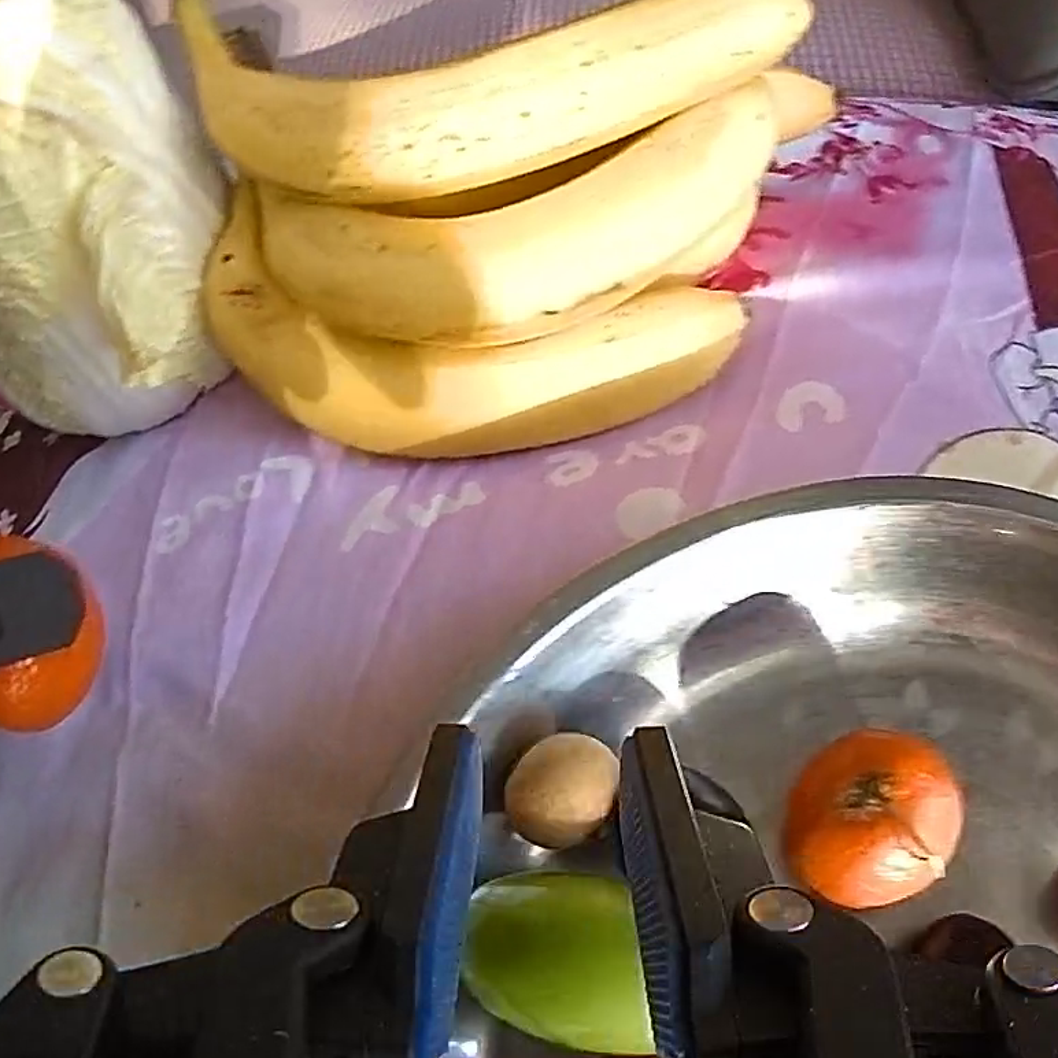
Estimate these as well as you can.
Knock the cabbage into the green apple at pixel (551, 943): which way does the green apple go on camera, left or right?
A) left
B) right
B)
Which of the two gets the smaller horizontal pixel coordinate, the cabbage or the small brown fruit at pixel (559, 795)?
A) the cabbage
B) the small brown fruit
A)
